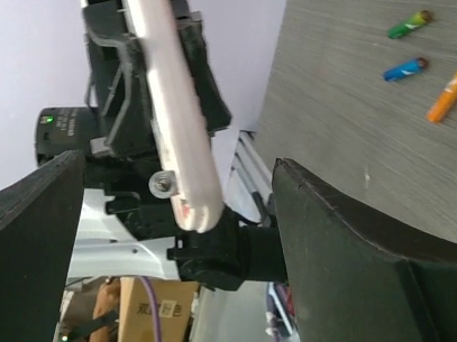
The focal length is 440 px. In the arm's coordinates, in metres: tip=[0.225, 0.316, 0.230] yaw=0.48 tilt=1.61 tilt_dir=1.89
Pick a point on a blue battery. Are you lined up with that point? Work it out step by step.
Blue battery: at (412, 66)
Going straight down, the gripper lands: right of the picture
Error right in the picture ≈ -0.046 m
Error up in the picture ≈ 0.184 m
Picture right, in the arm's axes = (cos(yaw), sin(yaw)) = (cos(0.48), sin(0.48)) = (0.887, 0.462)
Picture up, in the arm's axes = (-sin(yaw), cos(yaw)) = (-0.462, 0.887)
Move = error right * picture right + error up * picture up = -0.046 * (0.887, 0.462) + 0.184 * (-0.462, 0.887) = (-0.126, 0.142) m
Goal = tip + move = (0.225, 0.316) + (-0.126, 0.142) = (0.099, 0.458) m
Distance to move = sqrt((-0.126)^2 + 0.142^2) = 0.190 m
Lined up (within 0.02 m)? 0.190 >= 0.02, so no
